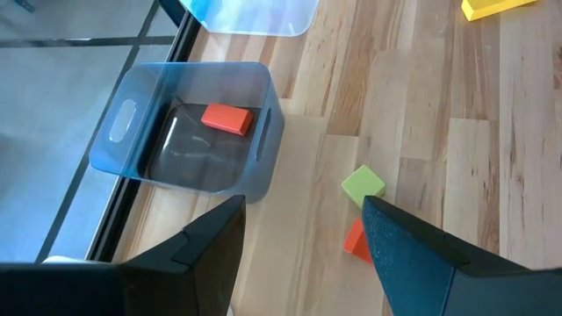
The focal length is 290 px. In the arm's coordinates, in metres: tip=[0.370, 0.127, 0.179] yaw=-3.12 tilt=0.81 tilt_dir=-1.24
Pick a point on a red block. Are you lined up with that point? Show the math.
Red block: at (356, 239)
Where the gripper would land if it went straight down: (352, 252)
Gap right in the picture ≈ 0.005 m
Gap up in the picture ≈ 0.011 m
Picture right, in the arm's axes = (cos(yaw), sin(yaw)) = (cos(-3.12), sin(-3.12)) = (-1.000, -0.022)
Picture up, in the arm's axes = (-sin(yaw), cos(yaw)) = (0.022, -1.000)
Move = gap right × picture right + gap up × picture up = 0.005 × (-1.000, -0.022) + 0.011 × (0.022, -1.000) = (-0.005, -0.011) m
New position = tip + move = (0.370, 0.127) + (-0.005, -0.011) = (0.365, 0.116) m
Distance to move = √((-0.005)² + (-0.011)²) = 0.012 m
Lined up (within 0.02 m)? 0.012 < 0.02, so yes
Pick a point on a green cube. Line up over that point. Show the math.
Green cube: at (363, 183)
Where the gripper would land if it went straight down: (352, 252)
Gap right in the picture ≈ 0.017 m
Gap up in the picture ≈ 0.061 m
Picture right, in the arm's axes = (cos(yaw), sin(yaw)) = (cos(-3.12), sin(-3.12)) = (-1.000, -0.022)
Picture up, in the arm's axes = (-sin(yaw), cos(yaw)) = (0.022, -1.000)
Move = gap right × picture right + gap up × picture up = 0.017 × (-1.000, -0.022) + 0.061 × (0.022, -1.000) = (-0.016, -0.061) m
New position = tip + move = (0.370, 0.127) + (-0.016, -0.061) = (0.354, 0.066) m
Distance to move = √((-0.016)² + (-0.061)²) = 0.063 m
Lined up already (within 0.02 m)? 0.063 ≥ 0.02, so no
